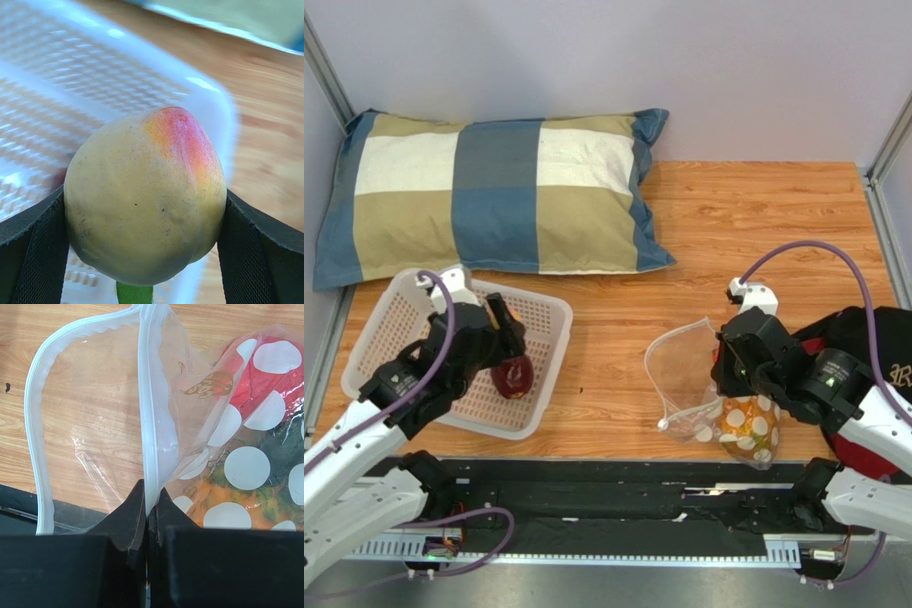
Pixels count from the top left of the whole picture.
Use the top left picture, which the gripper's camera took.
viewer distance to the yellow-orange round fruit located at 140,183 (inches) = 4.1
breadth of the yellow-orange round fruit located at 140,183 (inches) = 2.7
